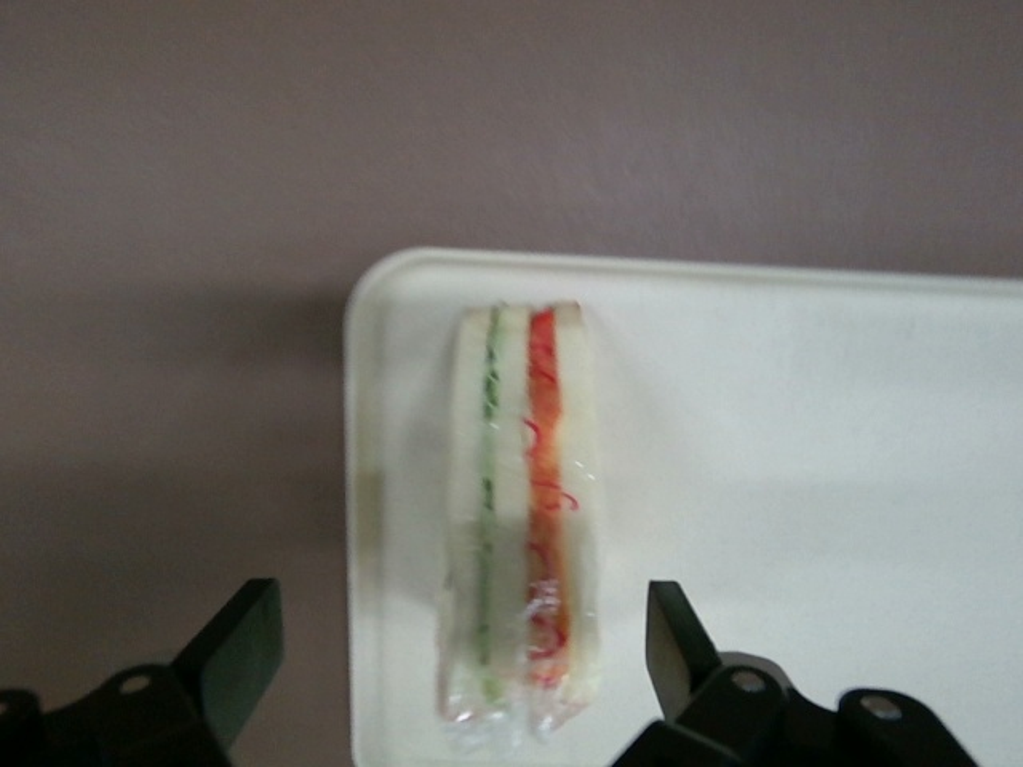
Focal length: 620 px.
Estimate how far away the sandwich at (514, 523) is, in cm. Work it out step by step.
Actual size: about 5.1 cm
Edge pixels: (448, 523), (598, 523)
Apparent size = 598 - 448 = 150 px
Depth = focal length * actual size / apparent size = 620 * 5.1 / 150 = 21.1 cm
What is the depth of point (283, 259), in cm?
25.1
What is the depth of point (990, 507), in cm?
27.1
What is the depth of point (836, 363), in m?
0.257
